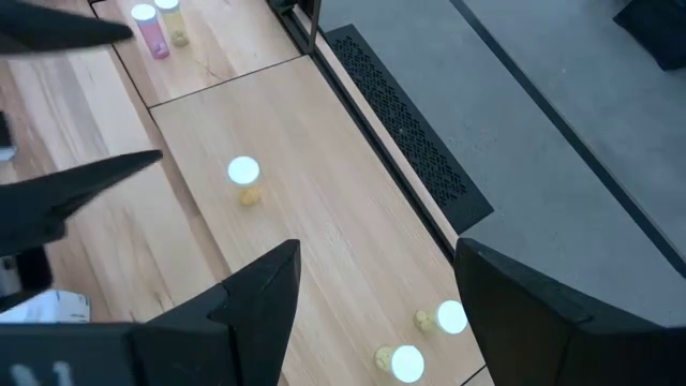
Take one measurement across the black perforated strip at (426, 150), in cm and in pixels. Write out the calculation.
True size ≈ 59.8 cm
Endpoints: (342, 26), (475, 222)
Size in the image = √((475 - 342)² + (222 - 26)²) = 237 px
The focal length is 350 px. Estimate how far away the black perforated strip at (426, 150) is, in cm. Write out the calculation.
Distance = focal length × true size / size in the image = 350 × 59.8 / 237 = 88.3 cm
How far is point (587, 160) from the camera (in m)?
1.656
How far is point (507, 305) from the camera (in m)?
0.075
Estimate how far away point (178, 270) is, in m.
0.362
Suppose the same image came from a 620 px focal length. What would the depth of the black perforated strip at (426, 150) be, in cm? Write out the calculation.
Distance = focal length × true size / size in the image = 620 × 59.8 / 237 = 156.4 cm
